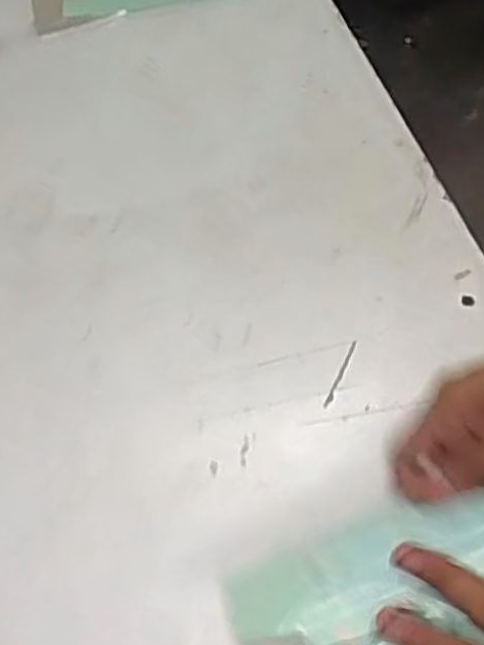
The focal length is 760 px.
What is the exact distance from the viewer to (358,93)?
25.78 inches

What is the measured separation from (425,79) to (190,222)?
3.655 ft

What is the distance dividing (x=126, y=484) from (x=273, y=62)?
0.416m

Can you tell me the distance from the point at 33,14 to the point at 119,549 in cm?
59.0

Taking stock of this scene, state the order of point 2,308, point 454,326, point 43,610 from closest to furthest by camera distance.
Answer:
point 43,610, point 454,326, point 2,308

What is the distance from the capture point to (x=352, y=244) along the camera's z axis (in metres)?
0.570

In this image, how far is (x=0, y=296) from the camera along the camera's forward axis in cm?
59.4

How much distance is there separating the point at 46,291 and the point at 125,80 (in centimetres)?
24.3

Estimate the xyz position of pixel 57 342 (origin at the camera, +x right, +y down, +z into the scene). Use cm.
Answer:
(-13.1, 1.4, 56.3)

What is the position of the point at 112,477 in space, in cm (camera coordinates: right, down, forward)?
(-8.2, 9.9, 49.8)

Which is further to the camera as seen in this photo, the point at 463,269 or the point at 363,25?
the point at 363,25

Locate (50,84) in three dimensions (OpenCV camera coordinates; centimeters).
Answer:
(-18.0, -22.6, 73.6)

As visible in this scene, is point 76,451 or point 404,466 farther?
point 76,451

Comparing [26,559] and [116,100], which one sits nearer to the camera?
[26,559]

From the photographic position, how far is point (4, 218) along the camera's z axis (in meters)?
0.637

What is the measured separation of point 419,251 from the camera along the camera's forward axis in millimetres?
555

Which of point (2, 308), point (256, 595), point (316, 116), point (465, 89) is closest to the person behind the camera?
point (256, 595)

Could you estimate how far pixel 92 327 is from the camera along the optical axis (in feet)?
1.858

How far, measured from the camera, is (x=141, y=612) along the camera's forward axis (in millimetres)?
441

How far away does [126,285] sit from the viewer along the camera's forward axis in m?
0.581

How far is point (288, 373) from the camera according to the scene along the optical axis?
20.25 inches

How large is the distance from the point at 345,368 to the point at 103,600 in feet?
0.672

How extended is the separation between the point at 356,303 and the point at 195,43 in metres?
0.346
